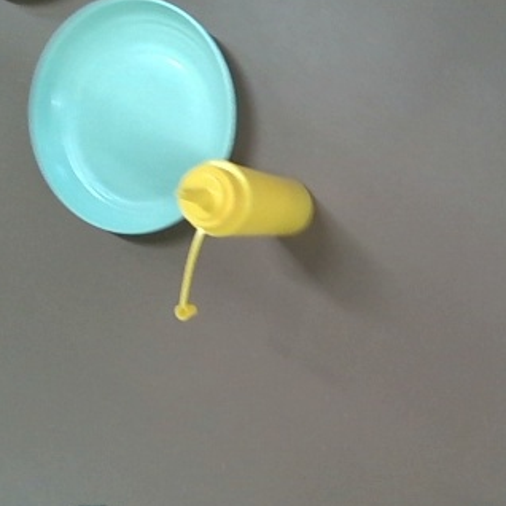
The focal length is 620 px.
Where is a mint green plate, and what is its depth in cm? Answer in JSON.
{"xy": [131, 89], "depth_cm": 53.9}
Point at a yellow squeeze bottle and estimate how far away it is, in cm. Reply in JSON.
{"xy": [226, 198], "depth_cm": 37.6}
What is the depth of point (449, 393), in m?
0.498
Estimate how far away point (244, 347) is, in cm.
54.4
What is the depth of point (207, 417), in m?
0.563
